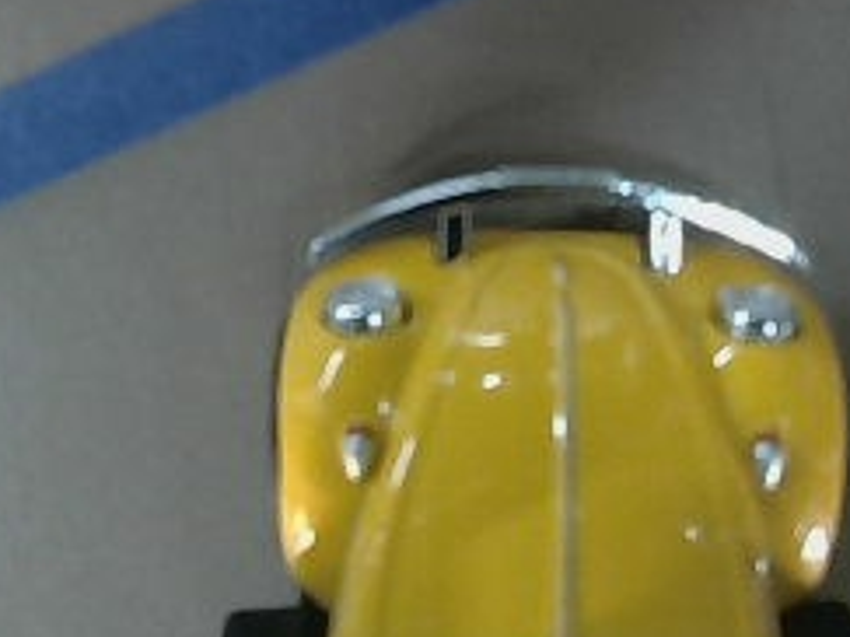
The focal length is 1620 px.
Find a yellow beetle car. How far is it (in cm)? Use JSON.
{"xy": [557, 393], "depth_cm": 14.1}
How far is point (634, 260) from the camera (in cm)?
15.0
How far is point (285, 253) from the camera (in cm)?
16.8
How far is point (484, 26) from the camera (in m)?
0.162
